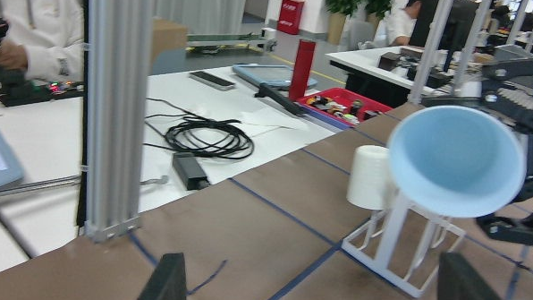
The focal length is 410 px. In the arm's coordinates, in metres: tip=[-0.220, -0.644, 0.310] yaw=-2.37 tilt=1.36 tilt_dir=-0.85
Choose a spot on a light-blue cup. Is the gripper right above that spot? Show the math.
Light-blue cup: pixel (457, 161)
Where the gripper would land: below the picture
Gap right in the picture ~ 0.140 m
Gap up in the picture ~ 0.184 m
Picture right, in the arm's axes = (cos(yaw), sin(yaw)) = (cos(-2.37), sin(-2.37)) = (-0.717, -0.697)
Picture up, in the arm's axes = (-sin(yaw), cos(yaw)) = (0.697, -0.717)
Move = gap right * picture right + gap up * picture up = 0.140 * (-0.717, -0.697) + 0.184 * (0.697, -0.717) = (0.028, -0.230) m
Target = tip + move = (-0.220, -0.644) + (0.028, -0.230) = (-0.192, -0.874) m
Length of the move = sqrt(0.028**2 + (-0.230)**2) = 0.232 m
Lined up (within 0.02 m)? 0.232 >= 0.02, so no
